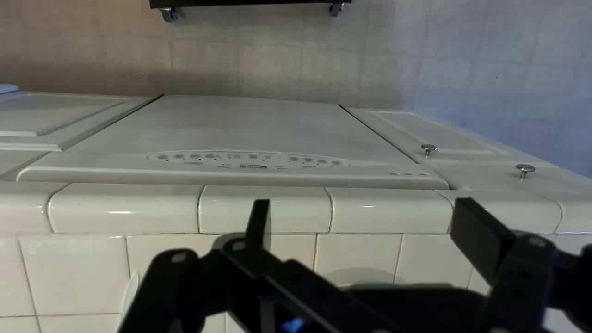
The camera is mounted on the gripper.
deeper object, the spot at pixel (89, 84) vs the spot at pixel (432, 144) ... the spot at pixel (89, 84)
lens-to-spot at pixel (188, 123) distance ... 28.1 in
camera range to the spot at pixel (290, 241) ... 16.5 in
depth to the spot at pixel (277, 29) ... 43.1 in
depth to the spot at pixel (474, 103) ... 48.6 in
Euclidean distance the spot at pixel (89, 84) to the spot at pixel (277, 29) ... 25.3 in
